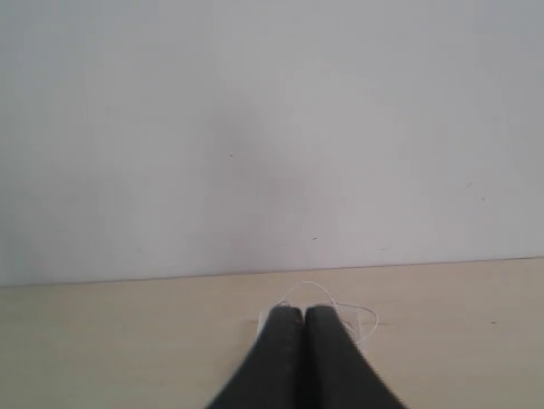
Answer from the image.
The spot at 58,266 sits 0.82 meters from the camera.
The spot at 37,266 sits 0.83 meters from the camera.
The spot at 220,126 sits 0.69 meters from the camera.
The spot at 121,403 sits 0.53 meters from the camera.
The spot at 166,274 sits 0.79 meters from the camera.
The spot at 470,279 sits 0.64 meters from the camera.
